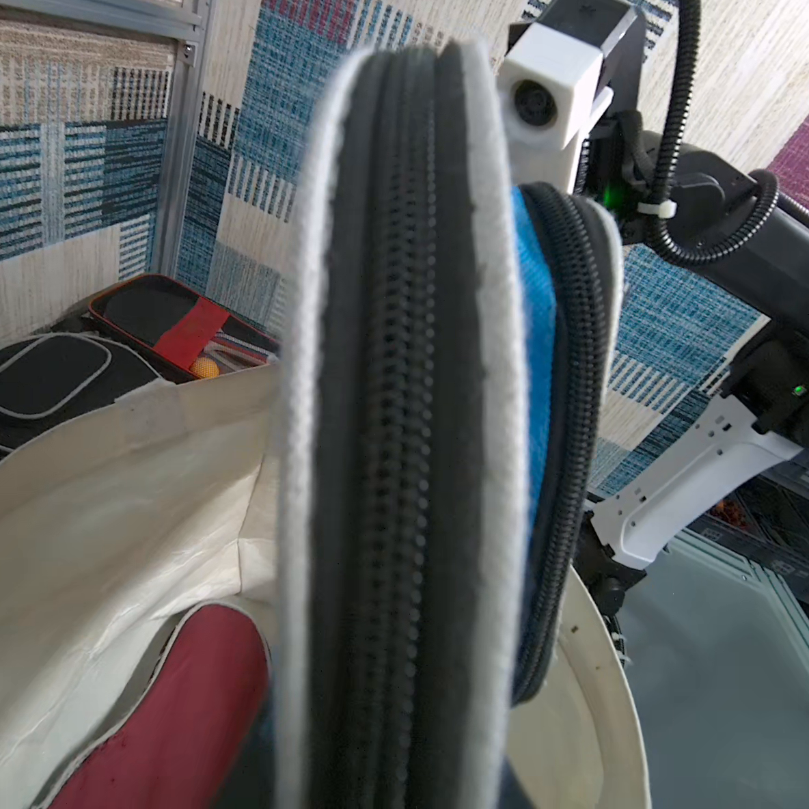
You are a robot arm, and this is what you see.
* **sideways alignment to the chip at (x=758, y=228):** Not in the image
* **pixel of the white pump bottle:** Not visible
